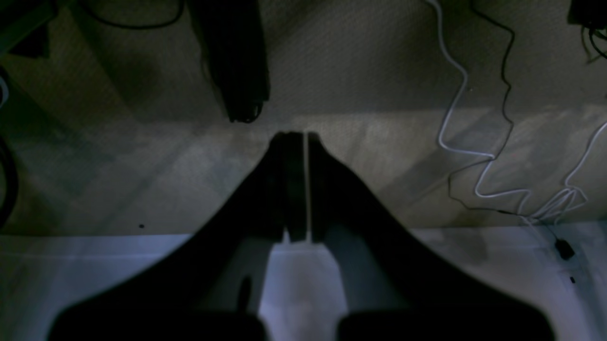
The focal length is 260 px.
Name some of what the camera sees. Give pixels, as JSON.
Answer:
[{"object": "white cable", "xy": [462, 152]}]

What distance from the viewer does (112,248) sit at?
1.139 m

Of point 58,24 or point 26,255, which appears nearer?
point 58,24

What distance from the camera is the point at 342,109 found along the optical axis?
0.693 metres

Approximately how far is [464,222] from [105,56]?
1.381 metres

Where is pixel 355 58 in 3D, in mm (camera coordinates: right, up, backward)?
(118, 256, -591)

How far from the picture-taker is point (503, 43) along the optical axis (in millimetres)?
575

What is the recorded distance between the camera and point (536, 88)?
66.5 cm

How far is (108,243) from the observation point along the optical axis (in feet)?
3.777

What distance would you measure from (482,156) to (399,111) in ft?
1.211

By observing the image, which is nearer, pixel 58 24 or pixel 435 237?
pixel 58 24

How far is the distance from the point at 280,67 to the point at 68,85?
49.5 centimetres

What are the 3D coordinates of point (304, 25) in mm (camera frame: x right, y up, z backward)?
(1, 299, -533)

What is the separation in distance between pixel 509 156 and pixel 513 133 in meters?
0.108

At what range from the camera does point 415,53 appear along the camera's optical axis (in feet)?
1.923

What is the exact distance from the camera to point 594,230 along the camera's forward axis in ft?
3.967

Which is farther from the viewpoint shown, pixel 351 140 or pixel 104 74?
pixel 351 140

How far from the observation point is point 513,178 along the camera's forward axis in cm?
94.0
